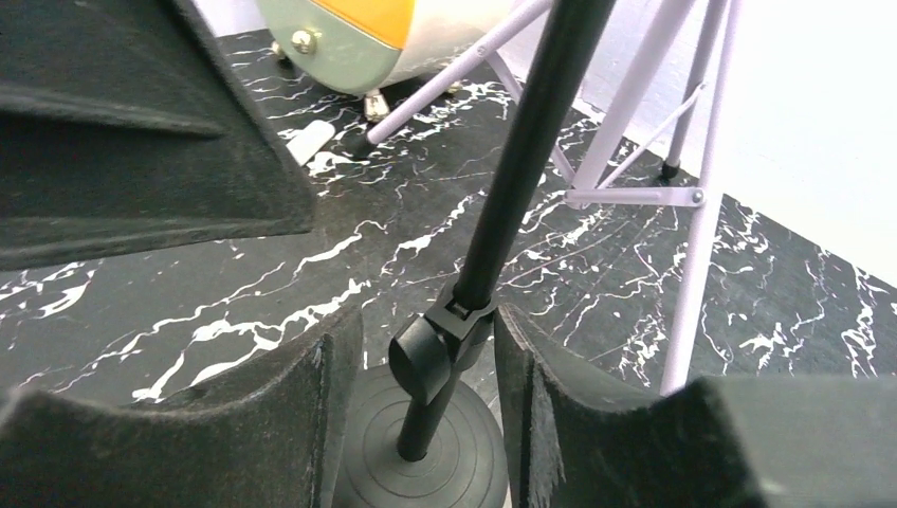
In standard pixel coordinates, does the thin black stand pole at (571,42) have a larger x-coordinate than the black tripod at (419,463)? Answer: Yes.
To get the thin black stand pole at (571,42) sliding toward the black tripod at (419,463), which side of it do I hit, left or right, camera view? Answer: Right.
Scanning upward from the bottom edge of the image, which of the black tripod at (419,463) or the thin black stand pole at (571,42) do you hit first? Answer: The black tripod.
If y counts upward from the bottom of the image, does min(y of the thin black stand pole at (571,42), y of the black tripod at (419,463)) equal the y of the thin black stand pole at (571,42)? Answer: No.
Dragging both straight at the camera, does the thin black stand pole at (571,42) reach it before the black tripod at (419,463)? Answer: Yes.
